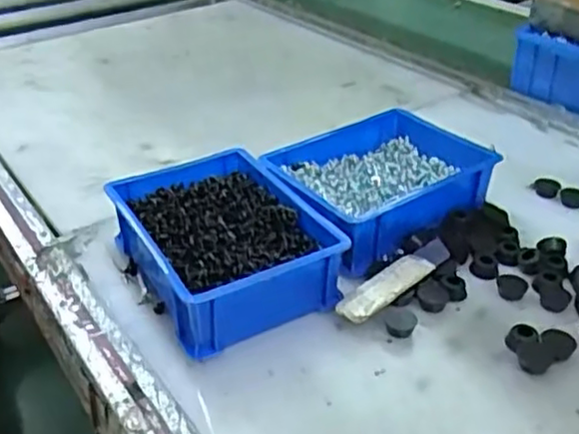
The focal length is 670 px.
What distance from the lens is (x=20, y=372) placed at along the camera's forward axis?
4.799 ft

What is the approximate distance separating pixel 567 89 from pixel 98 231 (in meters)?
0.612

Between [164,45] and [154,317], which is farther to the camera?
[164,45]

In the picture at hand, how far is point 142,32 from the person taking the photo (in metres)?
1.135

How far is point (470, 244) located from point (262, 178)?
7.87 inches

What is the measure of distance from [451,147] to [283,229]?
0.248 m

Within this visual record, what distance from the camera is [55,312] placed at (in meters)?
0.551

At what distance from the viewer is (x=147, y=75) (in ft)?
3.274

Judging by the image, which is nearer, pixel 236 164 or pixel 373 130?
pixel 236 164

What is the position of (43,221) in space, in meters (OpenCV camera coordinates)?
(-0.245, 0.005, 0.655)

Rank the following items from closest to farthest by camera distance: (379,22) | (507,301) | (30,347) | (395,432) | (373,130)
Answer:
(395,432) < (507,301) < (373,130) < (379,22) < (30,347)

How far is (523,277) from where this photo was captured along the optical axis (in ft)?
1.931

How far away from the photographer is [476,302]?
0.576 metres

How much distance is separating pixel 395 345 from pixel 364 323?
29 mm

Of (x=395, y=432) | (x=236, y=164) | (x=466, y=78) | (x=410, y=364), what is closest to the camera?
(x=395, y=432)

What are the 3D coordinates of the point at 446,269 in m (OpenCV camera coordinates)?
(0.134, 0.044, 0.587)

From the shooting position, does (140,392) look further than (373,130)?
No

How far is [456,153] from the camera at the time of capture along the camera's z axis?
2.343 feet

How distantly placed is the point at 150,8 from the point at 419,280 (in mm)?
997

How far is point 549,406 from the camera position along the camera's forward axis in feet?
1.596

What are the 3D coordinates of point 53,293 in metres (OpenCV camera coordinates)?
(-0.207, 0.067, 0.580)

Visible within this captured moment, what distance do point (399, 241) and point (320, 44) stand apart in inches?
21.39

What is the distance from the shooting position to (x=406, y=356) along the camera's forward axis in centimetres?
52.6
